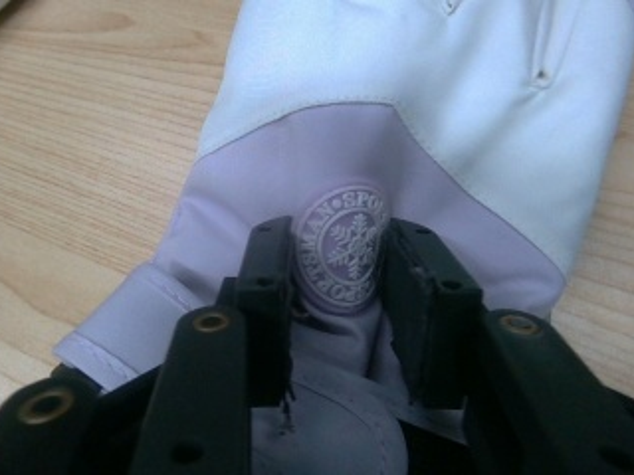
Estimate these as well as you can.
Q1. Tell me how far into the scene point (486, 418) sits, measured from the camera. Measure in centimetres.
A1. The distance between the lens and point (486, 418) is 6.5 centimetres.

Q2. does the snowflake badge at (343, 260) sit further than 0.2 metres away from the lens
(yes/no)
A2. no

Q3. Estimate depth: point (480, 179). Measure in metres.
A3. In this image, the depth of point (480, 179) is roughly 0.093 metres.

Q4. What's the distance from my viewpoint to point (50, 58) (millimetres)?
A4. Relative to the camera, point (50, 58) sits at a depth of 167 millimetres.

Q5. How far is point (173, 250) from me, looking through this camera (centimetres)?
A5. Along the camera's viewing axis, point (173, 250) is 10.5 centimetres out.

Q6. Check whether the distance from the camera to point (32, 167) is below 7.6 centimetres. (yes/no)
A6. no

